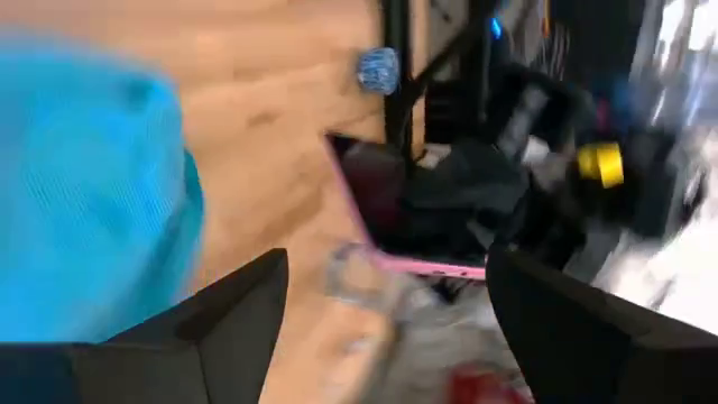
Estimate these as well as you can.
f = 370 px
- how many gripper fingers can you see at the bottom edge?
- two
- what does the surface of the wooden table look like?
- It's light brown with a visible wood grain and a darker knot-like patch.
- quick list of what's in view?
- A light blue fabric item, a small round blue thing, a pink-edged tray or box with dark stuff in it, a blurry dark pile with a yellow bit, and the gripper's black fingers on a wooden surface.
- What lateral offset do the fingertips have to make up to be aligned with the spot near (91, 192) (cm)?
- left 15.3 cm
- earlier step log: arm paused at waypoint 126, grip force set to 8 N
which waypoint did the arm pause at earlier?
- waypoint 126
